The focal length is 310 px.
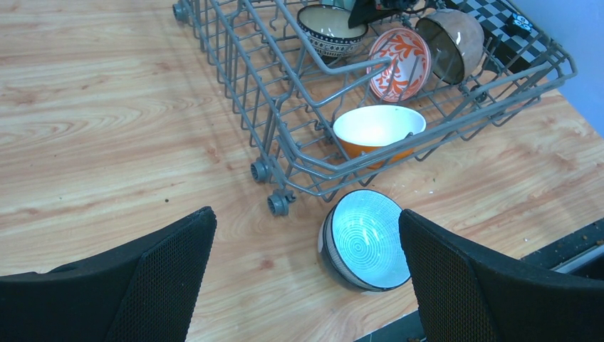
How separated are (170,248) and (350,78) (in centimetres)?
52.2

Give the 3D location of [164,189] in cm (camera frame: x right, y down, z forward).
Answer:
(-18.2, 1.9, 39.0)

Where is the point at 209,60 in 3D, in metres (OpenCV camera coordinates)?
(-0.164, -0.190, 0.511)

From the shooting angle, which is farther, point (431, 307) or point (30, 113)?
point (30, 113)

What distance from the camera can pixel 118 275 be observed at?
0.074 meters

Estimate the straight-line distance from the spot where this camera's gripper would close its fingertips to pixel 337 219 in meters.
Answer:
0.191

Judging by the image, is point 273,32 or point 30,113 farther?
point 273,32

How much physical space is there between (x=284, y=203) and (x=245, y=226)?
0.195 feet

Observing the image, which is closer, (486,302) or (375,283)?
(486,302)

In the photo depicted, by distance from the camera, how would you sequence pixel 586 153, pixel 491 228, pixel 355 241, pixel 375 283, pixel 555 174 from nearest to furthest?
pixel 375 283
pixel 355 241
pixel 491 228
pixel 555 174
pixel 586 153

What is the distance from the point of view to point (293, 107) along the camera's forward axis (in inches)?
19.80

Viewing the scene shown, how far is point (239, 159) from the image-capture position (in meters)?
0.434

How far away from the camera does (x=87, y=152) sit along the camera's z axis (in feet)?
1.285

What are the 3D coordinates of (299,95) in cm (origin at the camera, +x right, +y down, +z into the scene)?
(-1.3, -13.0, 51.0)

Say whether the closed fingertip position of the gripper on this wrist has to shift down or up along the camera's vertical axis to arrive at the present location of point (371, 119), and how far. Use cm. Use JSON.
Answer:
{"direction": "up", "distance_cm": 9.6}

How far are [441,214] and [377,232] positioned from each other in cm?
15.6

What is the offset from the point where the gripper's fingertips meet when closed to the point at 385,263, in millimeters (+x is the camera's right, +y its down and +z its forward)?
(90, 83, 200)

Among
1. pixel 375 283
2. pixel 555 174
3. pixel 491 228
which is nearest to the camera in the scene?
pixel 375 283

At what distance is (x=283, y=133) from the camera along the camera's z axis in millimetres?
285

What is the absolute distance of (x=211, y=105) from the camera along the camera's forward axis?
470 mm

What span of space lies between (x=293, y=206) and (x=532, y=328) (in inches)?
14.27

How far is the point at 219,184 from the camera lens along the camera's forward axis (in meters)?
0.409

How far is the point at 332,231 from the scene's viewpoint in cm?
31.8

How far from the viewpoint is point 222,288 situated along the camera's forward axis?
0.348m

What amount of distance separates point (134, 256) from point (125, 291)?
0.033 feet

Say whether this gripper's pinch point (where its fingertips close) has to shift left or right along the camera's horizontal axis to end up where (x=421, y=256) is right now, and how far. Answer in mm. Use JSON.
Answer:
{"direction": "right", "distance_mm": 45}

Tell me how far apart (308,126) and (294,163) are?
0.209m
